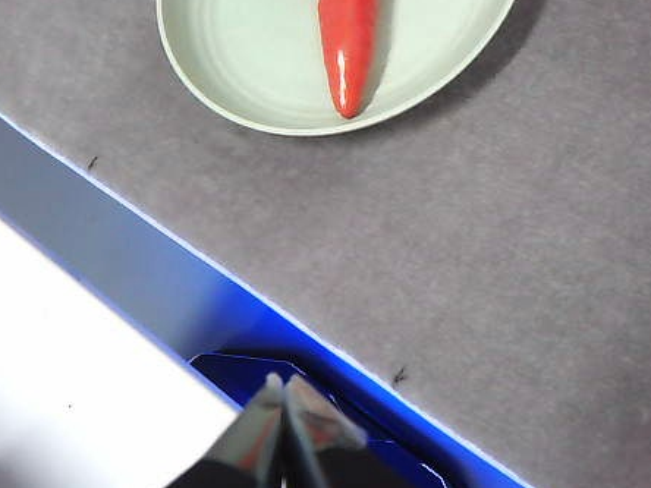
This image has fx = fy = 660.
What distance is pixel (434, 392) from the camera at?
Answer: 30.7 cm
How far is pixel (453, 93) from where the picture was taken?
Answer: 34.6 cm
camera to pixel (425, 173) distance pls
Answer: 33.7 cm
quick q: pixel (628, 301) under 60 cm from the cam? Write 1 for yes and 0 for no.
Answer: 1
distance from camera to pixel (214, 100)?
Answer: 36.1 cm
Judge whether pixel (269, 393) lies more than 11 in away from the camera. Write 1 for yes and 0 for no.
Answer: 0
